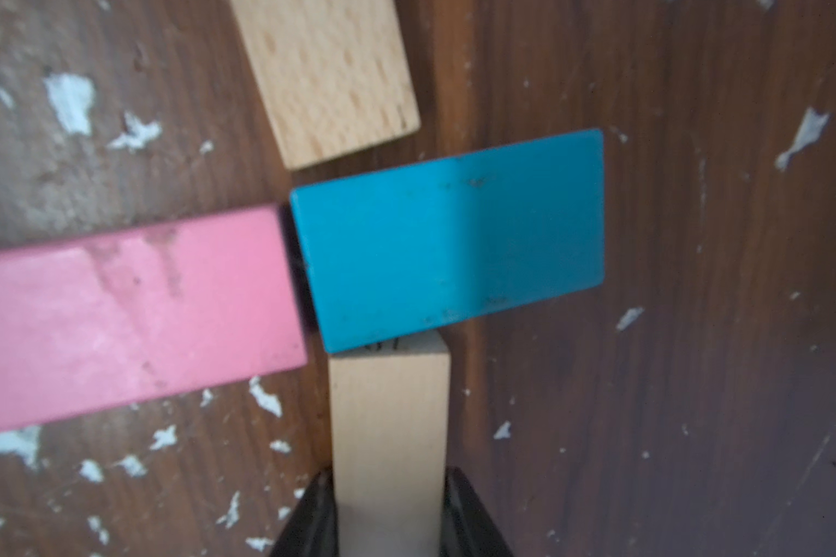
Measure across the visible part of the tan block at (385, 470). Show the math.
Real span ~ 2.3 cm
Edges: (332, 470), (444, 470)
Span in the image = 444 - 332 = 112 px
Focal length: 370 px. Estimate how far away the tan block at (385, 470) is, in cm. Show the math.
Depth = focal length * real span / span in the image = 370 * 2.3 / 112 = 7.6 cm
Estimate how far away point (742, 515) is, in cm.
12.4
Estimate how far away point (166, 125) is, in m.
0.067
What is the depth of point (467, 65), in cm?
7.3
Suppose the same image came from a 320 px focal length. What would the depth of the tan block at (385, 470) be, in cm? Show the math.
Depth = focal length * real span / span in the image = 320 * 2.3 / 112 = 6.6 cm
